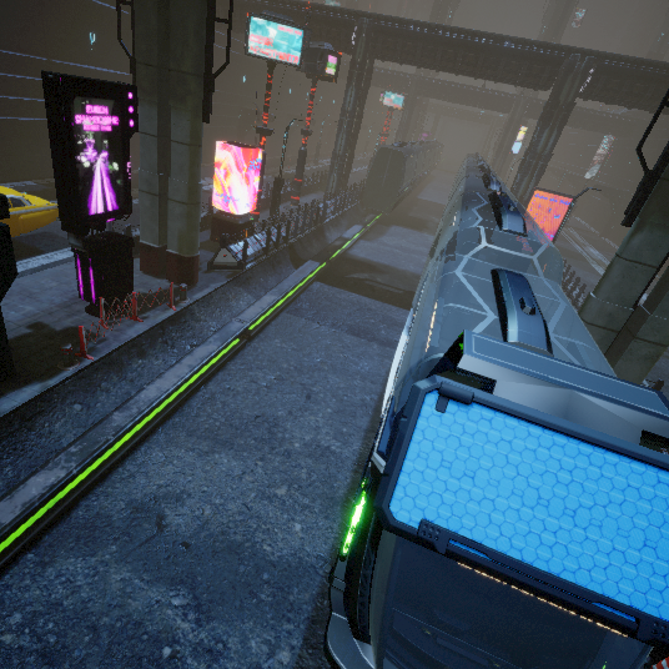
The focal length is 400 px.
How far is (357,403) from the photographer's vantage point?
12.4 m

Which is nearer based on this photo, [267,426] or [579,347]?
[579,347]

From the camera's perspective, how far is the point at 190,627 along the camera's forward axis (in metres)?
6.39

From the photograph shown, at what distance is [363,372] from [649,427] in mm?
10585

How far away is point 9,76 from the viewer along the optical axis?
60.7 feet

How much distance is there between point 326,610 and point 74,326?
953 cm

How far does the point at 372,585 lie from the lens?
13.6 ft

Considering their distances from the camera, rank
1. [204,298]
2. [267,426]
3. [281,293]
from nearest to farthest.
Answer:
[267,426] < [204,298] < [281,293]

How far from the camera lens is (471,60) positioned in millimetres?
26079

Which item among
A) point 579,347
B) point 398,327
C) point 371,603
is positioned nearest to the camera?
point 371,603

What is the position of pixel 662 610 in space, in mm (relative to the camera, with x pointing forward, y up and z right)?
(3042, -2014, 2375)

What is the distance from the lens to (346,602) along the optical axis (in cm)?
440

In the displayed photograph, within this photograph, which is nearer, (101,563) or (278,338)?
(101,563)

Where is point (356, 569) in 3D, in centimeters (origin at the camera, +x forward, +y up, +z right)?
(428, -251, 22)

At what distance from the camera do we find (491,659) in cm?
411

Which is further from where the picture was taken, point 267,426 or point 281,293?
point 281,293

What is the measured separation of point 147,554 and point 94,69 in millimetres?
27092

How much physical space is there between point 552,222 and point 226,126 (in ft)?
123

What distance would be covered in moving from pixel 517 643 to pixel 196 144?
13510 mm

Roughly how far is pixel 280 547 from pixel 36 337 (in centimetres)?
815

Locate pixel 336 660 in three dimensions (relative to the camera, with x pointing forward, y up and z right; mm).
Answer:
(4098, -3352, 7)

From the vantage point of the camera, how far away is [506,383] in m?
3.74

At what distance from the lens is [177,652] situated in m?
6.07
